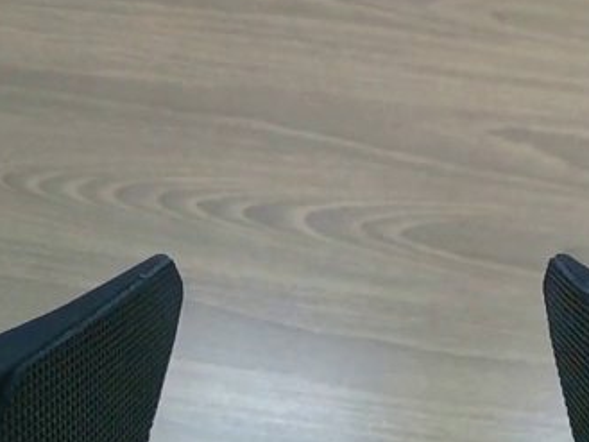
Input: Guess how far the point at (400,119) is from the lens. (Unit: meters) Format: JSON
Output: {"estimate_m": 0.435}
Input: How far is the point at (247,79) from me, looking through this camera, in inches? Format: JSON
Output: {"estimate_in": 17.8}
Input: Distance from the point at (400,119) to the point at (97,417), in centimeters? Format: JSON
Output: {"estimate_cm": 34.7}
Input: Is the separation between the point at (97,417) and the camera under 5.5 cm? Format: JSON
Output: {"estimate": false}
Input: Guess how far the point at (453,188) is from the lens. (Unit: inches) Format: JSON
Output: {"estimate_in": 16.3}
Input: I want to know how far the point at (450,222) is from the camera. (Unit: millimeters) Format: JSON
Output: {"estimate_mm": 407}
